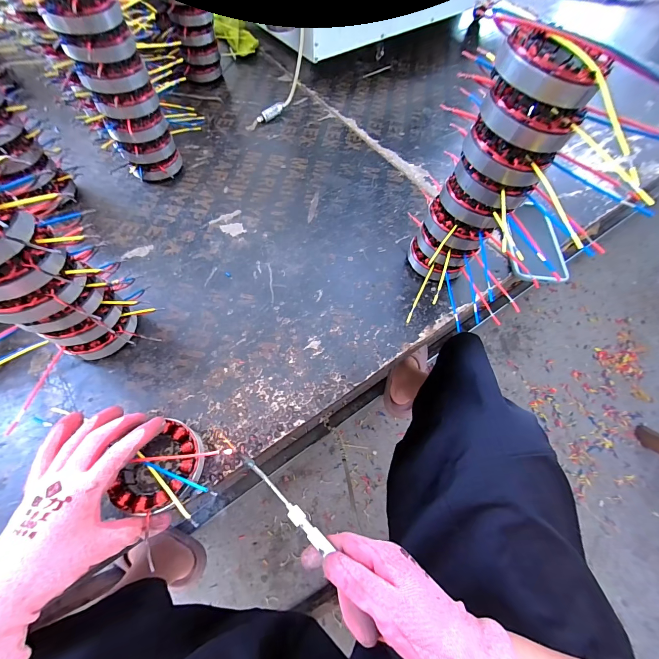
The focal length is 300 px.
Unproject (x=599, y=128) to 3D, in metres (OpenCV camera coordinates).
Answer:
(0.613, -0.456, 0.674)

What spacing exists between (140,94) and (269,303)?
0.364m

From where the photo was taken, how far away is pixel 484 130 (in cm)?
28.7

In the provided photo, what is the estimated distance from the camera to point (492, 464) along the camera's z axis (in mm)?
321

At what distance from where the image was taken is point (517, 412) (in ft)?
1.104

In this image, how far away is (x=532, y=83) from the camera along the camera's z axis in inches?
9.39

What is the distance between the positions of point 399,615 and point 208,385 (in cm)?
28.5

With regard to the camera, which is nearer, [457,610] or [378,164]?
[457,610]

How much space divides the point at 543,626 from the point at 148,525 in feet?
1.243

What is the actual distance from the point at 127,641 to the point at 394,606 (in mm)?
285

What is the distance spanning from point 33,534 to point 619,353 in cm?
141.1

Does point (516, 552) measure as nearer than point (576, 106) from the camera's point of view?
No

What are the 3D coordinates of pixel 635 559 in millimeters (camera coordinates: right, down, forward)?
(778, 585, 755)

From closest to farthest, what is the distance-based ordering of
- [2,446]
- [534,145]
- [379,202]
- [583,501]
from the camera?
[534,145]
[2,446]
[379,202]
[583,501]

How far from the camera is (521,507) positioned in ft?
0.967

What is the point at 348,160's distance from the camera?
22.71 inches

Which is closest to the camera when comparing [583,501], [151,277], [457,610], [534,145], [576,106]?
[457,610]

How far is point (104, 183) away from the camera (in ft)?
1.714

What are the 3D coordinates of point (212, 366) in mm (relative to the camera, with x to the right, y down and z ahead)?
(-148, 47, 377)

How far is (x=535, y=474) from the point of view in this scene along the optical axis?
305 mm

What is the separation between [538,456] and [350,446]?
1.964 ft

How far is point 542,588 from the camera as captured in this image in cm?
28.4

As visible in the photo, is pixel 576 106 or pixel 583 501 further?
pixel 583 501
